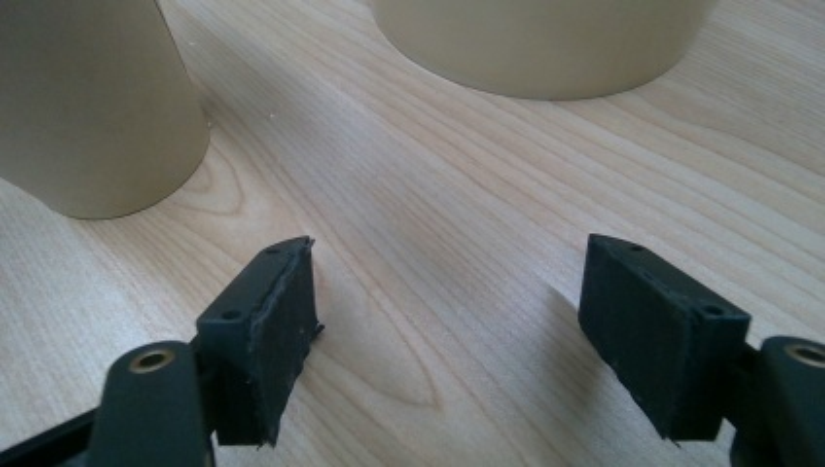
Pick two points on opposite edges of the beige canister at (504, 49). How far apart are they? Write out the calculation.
Physical size: about 10.0 cm
Edges: (399, 49), (685, 49)
Apparent size = 685 - 399 = 286 px
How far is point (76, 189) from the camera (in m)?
0.109
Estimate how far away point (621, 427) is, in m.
0.094
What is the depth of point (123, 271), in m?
0.113
